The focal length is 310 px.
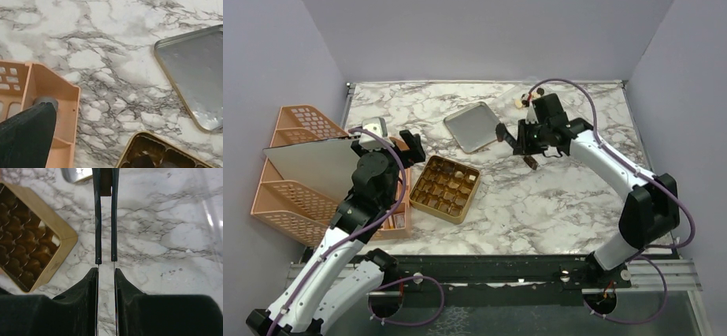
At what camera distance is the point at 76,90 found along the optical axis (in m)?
0.443

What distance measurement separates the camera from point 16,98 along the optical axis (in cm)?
45.5

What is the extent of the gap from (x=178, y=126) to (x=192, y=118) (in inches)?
1.06

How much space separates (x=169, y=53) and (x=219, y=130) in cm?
16.0

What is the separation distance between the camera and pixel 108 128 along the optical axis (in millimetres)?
457

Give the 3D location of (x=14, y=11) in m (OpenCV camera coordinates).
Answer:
(-0.164, -0.124, 0.546)

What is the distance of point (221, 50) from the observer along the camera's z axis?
567mm

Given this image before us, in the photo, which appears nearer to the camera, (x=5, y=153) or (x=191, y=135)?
(x=5, y=153)

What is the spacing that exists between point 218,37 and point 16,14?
37.5 cm

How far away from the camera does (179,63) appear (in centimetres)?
53.5

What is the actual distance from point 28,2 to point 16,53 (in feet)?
0.376

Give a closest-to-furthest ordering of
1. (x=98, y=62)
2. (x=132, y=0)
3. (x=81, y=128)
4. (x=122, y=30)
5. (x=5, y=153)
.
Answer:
(x=5, y=153) < (x=81, y=128) < (x=98, y=62) < (x=122, y=30) < (x=132, y=0)

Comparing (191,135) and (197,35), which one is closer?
(191,135)

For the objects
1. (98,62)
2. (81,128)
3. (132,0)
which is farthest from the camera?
(132,0)

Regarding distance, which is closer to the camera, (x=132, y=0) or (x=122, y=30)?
(x=122, y=30)

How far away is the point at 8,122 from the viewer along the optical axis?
12.0cm

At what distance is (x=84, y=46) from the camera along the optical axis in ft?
1.731

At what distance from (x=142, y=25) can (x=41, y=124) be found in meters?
0.463

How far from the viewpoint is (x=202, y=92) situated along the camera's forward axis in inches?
20.10

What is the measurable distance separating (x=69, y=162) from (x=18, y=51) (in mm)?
211

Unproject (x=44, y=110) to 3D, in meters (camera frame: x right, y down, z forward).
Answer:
(-0.029, 0.011, 0.140)

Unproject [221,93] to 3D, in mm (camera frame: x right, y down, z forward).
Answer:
(191, 16, 515)

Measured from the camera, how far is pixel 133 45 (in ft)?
1.789
